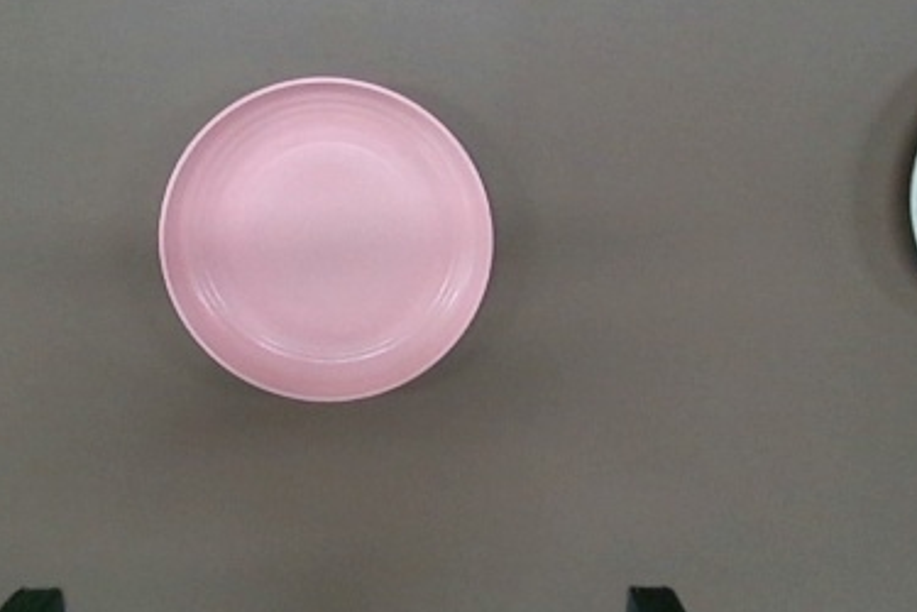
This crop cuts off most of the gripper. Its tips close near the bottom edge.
Does the pink plate at x=324, y=238 appear on the left or right relative to the tool tip? Left
Is it an upward or downward move in the gripper's image to point at the pink plate at x=324, y=238? Up
0.8 meters forward along the gripper axis — would that still leave it short of the pink plate at x=324, y=238? Reply YES or NO. NO
